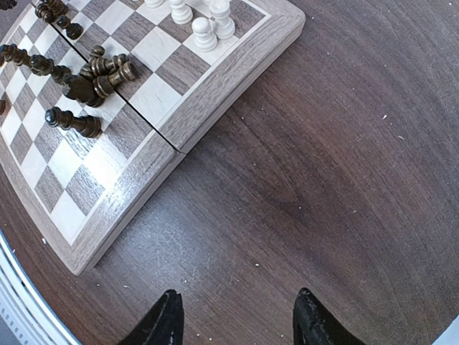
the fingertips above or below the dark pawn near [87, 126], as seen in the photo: below
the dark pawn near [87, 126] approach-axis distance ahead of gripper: 8.7 cm
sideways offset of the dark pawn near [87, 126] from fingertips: left 10.6 cm
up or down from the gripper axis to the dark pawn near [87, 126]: up
